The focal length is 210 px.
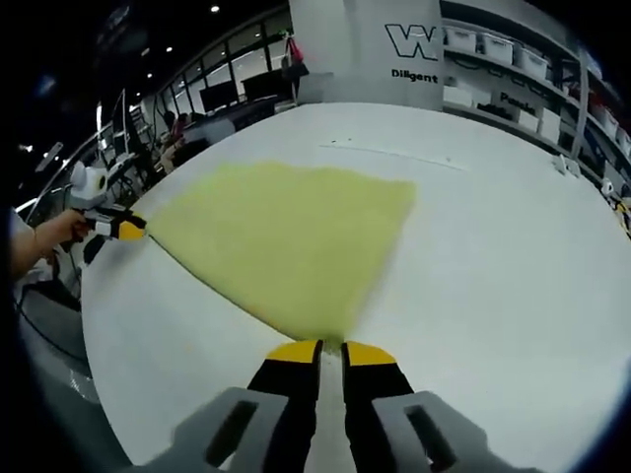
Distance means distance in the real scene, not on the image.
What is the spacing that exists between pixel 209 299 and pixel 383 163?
29.6cm

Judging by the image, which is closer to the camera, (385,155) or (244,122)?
(385,155)

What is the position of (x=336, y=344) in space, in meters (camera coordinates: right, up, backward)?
(0.007, -0.065, -0.127)

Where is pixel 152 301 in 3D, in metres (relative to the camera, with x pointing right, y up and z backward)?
(-0.194, -0.061, -0.166)

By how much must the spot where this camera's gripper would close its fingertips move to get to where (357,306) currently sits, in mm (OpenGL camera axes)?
(11, 12, -18)

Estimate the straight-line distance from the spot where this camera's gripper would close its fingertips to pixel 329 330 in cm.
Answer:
1.2

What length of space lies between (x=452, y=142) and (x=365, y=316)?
445 millimetres

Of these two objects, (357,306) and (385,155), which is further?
(385,155)

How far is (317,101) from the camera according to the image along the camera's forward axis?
1809 millimetres

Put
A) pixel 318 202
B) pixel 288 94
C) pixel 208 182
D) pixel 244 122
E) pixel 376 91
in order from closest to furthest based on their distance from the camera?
1. pixel 318 202
2. pixel 208 182
3. pixel 376 91
4. pixel 244 122
5. pixel 288 94

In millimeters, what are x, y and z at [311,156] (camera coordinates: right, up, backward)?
(-27, 162, -347)

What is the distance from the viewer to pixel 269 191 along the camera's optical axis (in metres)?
0.271

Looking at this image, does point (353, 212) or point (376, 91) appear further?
point (376, 91)

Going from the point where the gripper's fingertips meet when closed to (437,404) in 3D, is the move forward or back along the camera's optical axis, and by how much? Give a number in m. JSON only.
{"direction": "back", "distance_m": 0.081}

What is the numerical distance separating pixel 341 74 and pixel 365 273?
249.7cm

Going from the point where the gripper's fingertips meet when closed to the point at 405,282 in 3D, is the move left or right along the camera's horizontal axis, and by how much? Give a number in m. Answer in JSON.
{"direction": "right", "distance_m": 0.051}

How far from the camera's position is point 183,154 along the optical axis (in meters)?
2.056

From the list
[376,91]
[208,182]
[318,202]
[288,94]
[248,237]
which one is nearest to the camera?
[248,237]

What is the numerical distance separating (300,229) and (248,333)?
112mm

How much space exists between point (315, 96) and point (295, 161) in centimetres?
203.5

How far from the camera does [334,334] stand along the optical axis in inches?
5.22

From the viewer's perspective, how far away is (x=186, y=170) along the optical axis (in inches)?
17.75

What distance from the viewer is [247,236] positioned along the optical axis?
0.212 metres

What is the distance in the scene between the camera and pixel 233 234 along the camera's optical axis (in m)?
0.219

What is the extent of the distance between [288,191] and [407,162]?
194 millimetres

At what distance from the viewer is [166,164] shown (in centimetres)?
236.9

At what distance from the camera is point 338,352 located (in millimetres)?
123
